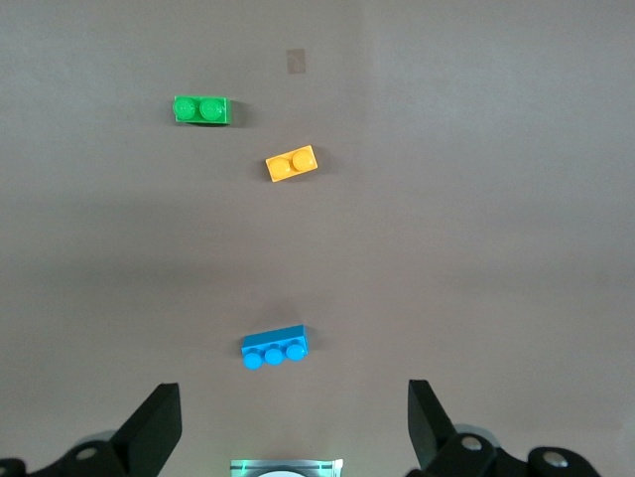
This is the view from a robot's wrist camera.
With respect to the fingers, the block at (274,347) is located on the left.
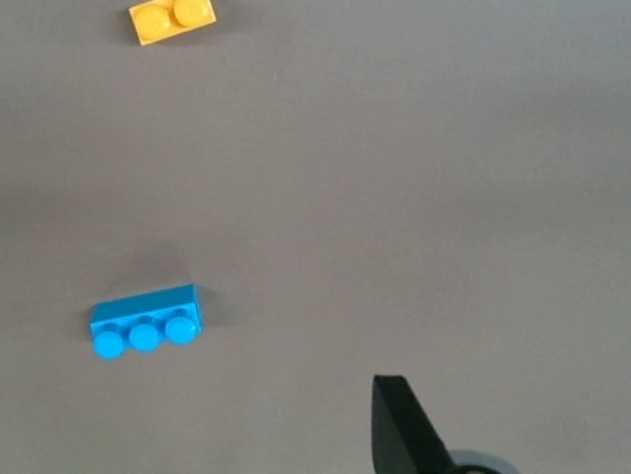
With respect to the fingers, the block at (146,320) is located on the left.
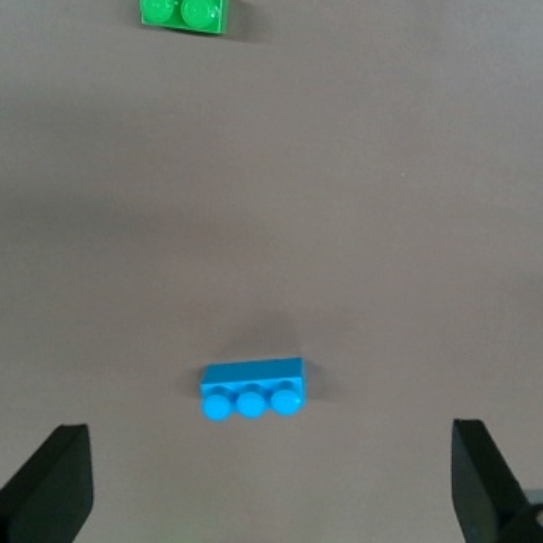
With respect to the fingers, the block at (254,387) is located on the left.
